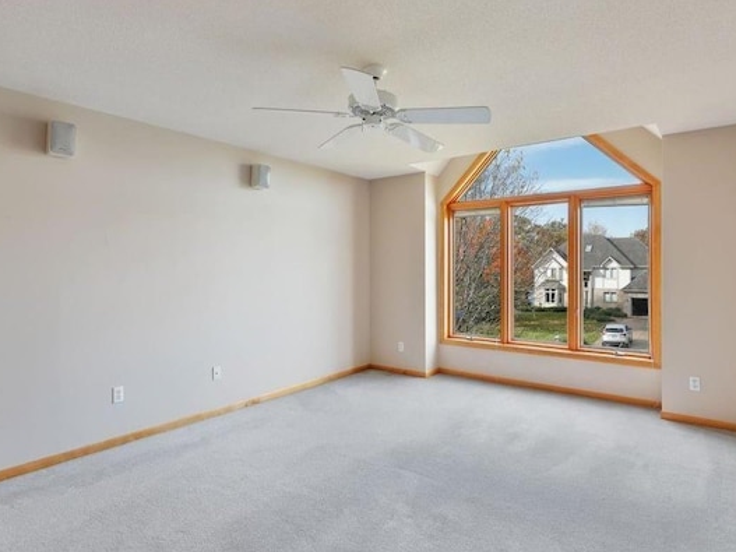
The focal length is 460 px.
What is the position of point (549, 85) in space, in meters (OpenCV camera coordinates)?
(1.13, -1.18, 2.82)

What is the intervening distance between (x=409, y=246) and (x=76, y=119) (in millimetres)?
3473

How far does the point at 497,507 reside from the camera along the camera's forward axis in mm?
2521

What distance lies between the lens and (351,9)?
2.02 metres

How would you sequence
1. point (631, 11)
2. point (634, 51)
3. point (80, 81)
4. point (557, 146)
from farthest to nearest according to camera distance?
point (557, 146) > point (80, 81) > point (634, 51) > point (631, 11)

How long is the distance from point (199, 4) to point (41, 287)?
7.20 feet

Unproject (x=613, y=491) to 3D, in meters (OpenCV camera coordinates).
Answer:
(1.44, 1.26, 2.67)

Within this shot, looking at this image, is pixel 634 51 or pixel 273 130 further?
pixel 273 130

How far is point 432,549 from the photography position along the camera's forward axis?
2.17m

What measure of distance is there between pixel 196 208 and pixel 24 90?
4.52 ft

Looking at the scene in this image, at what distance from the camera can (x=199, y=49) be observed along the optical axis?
244cm

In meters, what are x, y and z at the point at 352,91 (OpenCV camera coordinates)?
(-0.08, -0.95, 2.36)

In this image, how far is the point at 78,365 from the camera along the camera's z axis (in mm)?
3303

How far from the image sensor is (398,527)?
2.35 metres

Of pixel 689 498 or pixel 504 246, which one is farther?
pixel 504 246

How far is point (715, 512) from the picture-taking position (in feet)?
7.95

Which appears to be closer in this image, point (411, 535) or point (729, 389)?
point (411, 535)

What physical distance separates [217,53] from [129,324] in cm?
216

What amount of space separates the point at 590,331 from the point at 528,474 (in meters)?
2.31

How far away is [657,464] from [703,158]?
2.42 meters

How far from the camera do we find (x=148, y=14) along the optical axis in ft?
6.91

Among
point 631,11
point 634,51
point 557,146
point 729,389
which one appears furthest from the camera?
point 557,146

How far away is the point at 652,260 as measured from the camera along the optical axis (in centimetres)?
428
